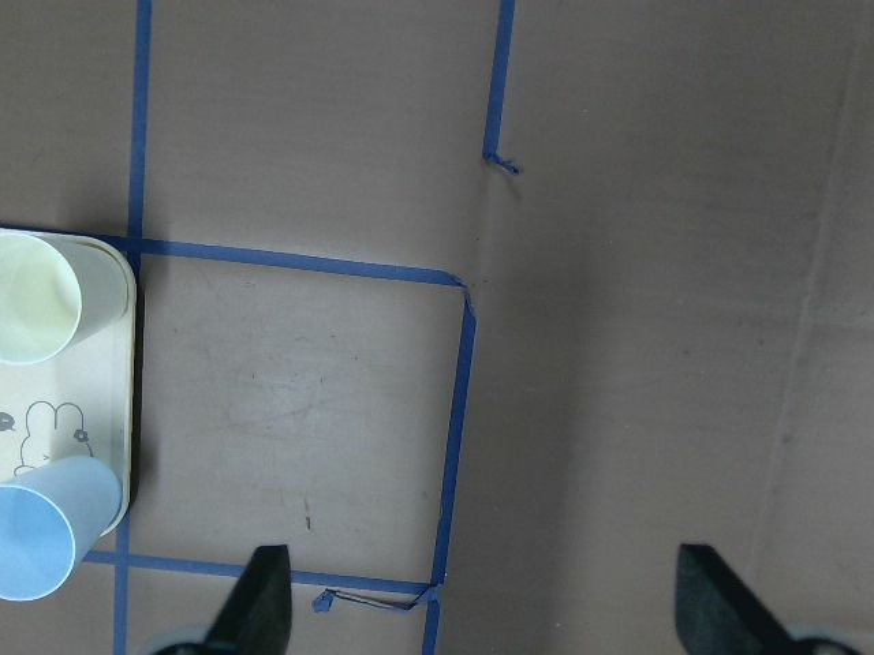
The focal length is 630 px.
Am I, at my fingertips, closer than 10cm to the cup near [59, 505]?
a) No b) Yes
a)
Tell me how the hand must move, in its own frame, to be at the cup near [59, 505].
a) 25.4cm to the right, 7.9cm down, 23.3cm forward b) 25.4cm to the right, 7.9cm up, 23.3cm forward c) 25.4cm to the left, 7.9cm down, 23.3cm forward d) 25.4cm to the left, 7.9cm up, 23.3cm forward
c)
